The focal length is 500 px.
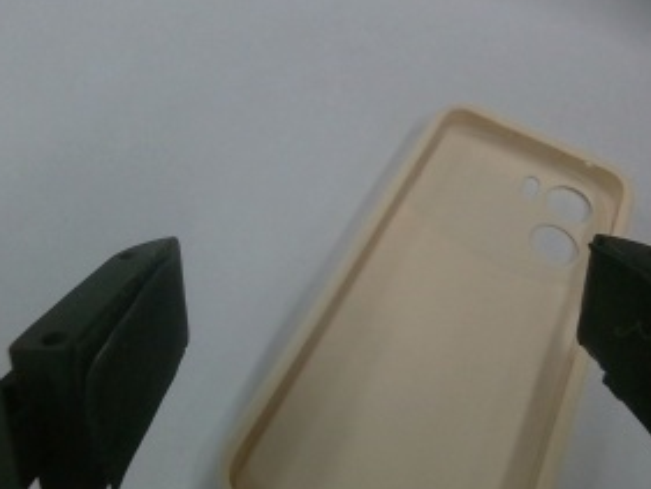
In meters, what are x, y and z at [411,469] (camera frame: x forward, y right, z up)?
(0.142, 0.024, -0.063)

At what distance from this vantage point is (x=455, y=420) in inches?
5.87

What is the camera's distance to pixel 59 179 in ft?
0.61

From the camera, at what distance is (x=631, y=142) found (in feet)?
0.71

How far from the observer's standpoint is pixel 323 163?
0.20m

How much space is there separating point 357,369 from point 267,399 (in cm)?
2.9

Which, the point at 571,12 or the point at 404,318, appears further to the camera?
the point at 571,12

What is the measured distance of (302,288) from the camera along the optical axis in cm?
17.0

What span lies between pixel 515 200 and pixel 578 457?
0.09 meters

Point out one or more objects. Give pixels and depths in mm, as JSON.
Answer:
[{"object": "phone case", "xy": [434, 346], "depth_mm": 160}]

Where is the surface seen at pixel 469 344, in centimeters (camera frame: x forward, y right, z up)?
(16.1, 4.6, -3.2)

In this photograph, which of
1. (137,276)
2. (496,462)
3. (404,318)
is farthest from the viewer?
(404,318)

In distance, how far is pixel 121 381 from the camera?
7.3 cm

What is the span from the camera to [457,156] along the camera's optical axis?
202 mm

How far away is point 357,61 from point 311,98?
0.111 feet

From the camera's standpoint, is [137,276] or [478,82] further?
[478,82]

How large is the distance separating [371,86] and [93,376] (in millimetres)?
186

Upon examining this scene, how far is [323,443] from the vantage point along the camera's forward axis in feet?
0.47
